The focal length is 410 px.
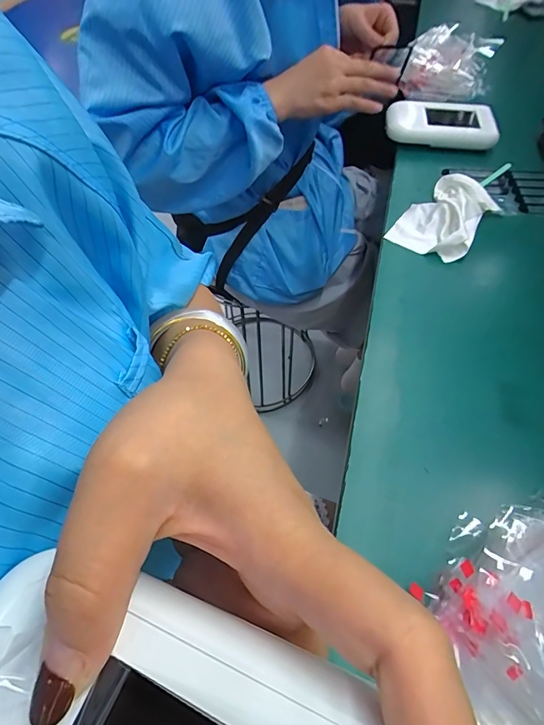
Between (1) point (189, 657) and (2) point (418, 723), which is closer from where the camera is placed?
(2) point (418, 723)

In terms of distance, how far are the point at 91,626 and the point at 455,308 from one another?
0.478 meters

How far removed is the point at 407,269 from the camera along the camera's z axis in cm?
48.1

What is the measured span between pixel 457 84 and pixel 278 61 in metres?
0.359

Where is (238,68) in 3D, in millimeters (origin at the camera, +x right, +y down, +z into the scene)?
(-39, -338, 471)

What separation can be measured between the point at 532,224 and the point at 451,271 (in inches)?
5.51

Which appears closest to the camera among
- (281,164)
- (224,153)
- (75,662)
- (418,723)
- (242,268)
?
(418,723)

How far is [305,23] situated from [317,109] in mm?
113

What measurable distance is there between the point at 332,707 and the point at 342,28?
724mm

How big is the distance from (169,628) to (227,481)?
0.039 metres

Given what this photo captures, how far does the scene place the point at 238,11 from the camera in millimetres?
442

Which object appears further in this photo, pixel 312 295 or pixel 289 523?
pixel 312 295

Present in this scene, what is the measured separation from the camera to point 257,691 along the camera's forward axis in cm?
9.3

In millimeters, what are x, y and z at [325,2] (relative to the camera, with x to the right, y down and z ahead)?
(68, -453, 515)

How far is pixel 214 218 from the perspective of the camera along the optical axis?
689 mm

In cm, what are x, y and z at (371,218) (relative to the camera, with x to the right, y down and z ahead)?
(18.2, -26.3, 74.7)

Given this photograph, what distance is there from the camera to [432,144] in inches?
23.84

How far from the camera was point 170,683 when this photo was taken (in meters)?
0.096

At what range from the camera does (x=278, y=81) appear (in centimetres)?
51.5

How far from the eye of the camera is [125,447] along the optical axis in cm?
10.7

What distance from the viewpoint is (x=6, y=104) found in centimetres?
14.0

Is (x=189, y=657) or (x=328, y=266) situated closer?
(x=189, y=657)

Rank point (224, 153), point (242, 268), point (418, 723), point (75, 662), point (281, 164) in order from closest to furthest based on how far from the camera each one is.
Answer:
point (418, 723) < point (75, 662) < point (224, 153) < point (281, 164) < point (242, 268)
